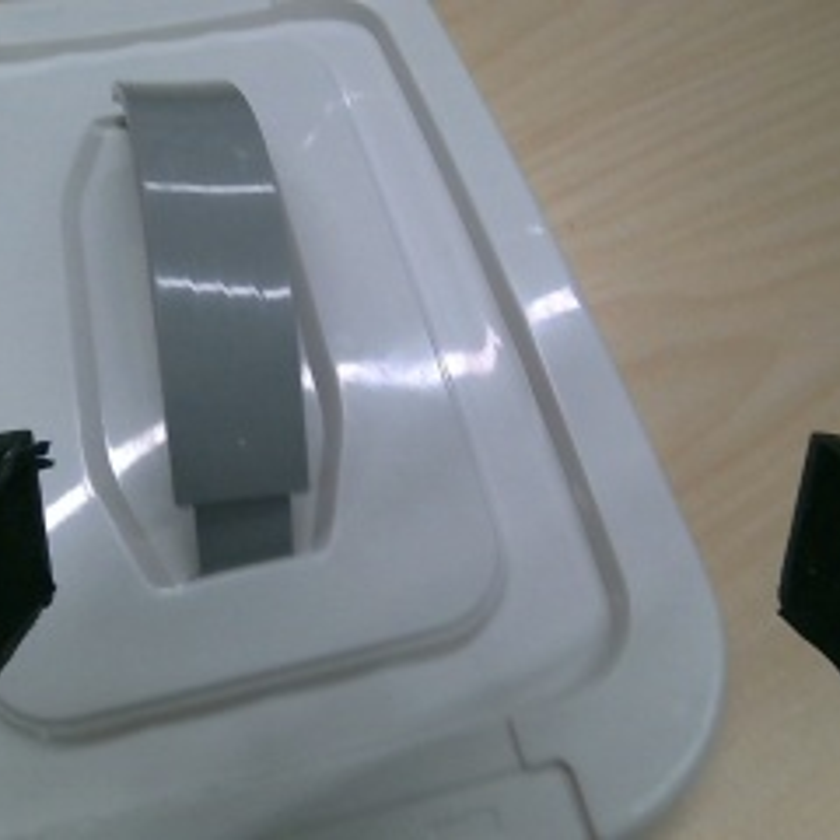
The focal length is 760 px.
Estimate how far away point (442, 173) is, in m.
0.193
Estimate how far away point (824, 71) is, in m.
0.227
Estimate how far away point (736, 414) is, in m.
0.171
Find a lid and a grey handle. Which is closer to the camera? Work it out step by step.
Lid: at (449, 278), depth ≈ 17.7 cm
Grey handle: at (218, 330), depth ≈ 13.1 cm
Compare the depths: 13.1 < 17.7
Closer to the camera: grey handle
